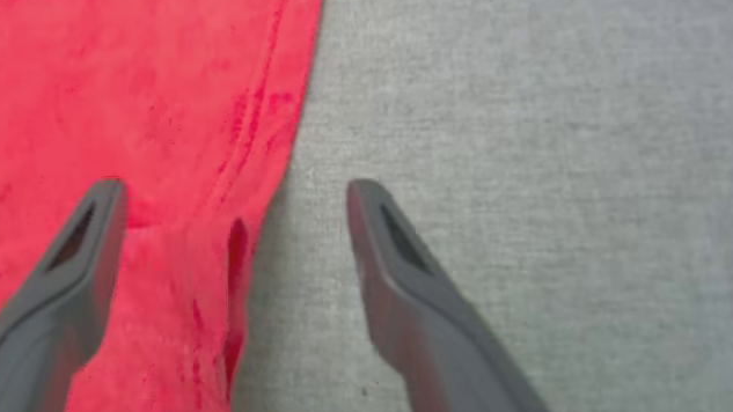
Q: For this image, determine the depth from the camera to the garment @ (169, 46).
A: 18.0 centimetres
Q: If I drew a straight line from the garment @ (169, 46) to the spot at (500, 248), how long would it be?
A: 12.0 centimetres
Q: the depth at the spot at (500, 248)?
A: 16.3 centimetres
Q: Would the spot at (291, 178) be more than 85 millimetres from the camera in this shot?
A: yes
